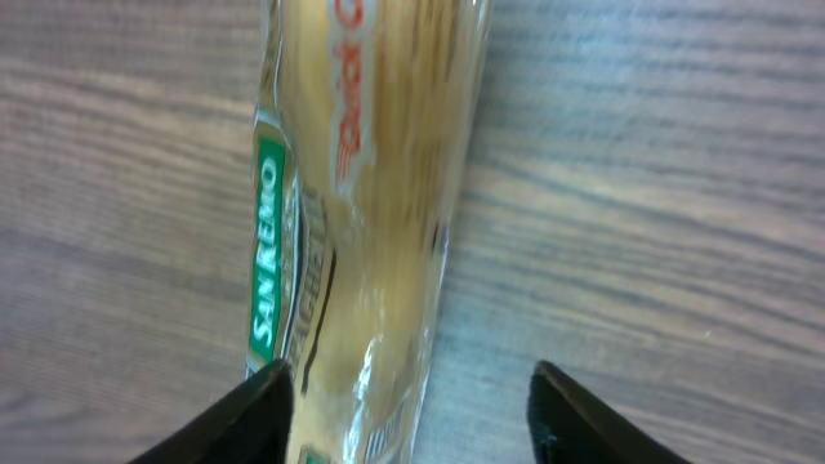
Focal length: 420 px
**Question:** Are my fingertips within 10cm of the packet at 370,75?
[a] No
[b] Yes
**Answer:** b

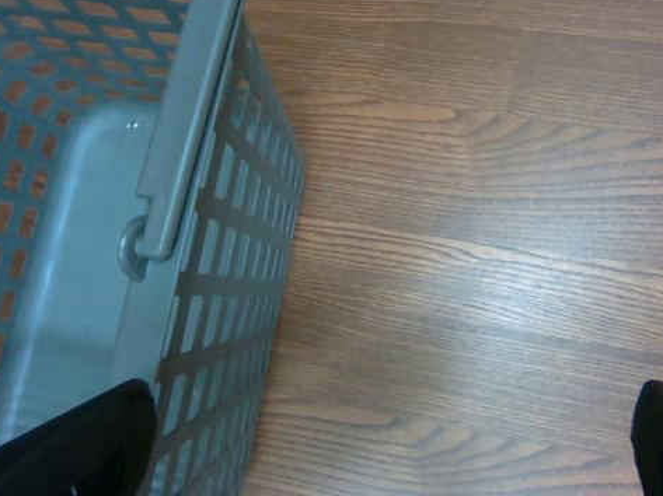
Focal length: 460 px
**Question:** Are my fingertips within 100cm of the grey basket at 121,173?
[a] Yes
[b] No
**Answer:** a

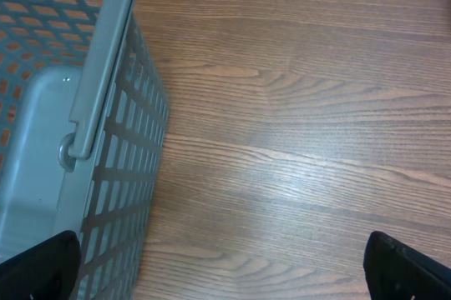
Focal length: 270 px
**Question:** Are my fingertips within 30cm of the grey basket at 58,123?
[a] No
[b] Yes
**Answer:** a

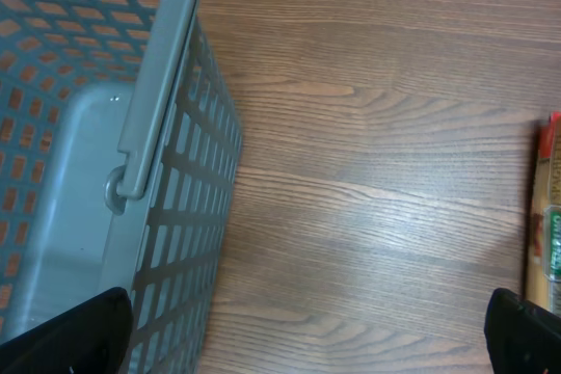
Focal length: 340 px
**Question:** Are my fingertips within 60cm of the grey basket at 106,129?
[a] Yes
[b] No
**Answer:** a

